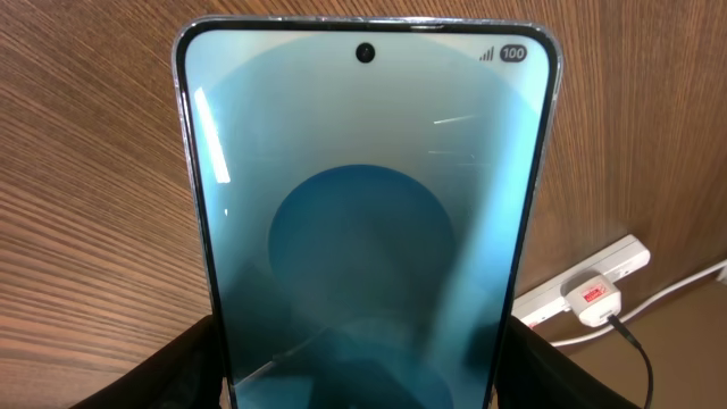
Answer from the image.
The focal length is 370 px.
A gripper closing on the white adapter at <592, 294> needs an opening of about 4.9 cm.
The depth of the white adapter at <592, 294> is 38.6 cm.
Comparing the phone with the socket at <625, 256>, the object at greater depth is the socket.
